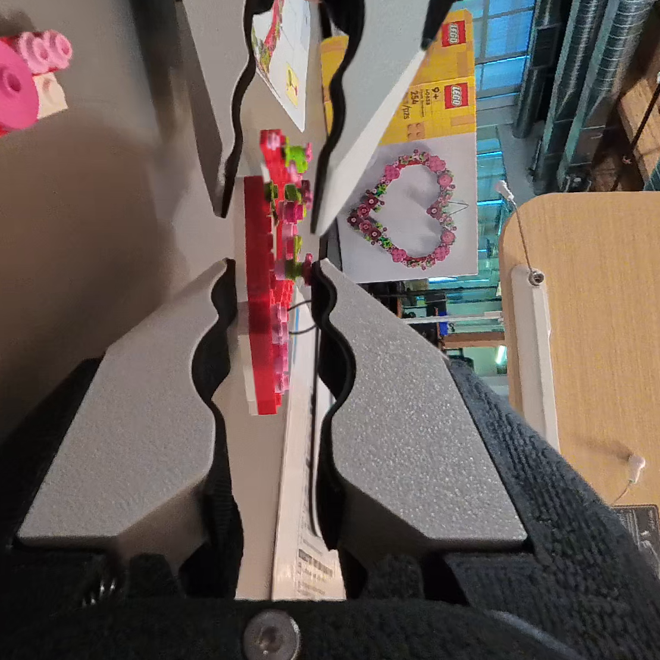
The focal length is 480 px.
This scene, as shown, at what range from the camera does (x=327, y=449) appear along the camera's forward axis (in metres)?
0.078

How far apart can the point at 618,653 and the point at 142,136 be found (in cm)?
16.0

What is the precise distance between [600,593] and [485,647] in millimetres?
19

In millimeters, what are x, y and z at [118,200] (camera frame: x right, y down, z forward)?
(-63, -38, 131)

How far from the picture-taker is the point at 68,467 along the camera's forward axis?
0.070m

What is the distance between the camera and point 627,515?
0.399 m

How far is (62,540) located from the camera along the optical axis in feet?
0.201

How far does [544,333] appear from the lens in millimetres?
382

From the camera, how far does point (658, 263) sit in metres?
0.423

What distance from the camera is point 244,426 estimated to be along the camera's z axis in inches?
8.75

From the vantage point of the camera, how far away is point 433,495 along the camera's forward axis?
7.3 cm

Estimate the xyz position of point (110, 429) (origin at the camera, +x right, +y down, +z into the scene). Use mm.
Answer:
(-37, 16, 77)

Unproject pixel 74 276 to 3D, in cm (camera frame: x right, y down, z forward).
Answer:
(-6.5, -1.3, 11.2)

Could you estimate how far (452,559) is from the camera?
0.065 meters
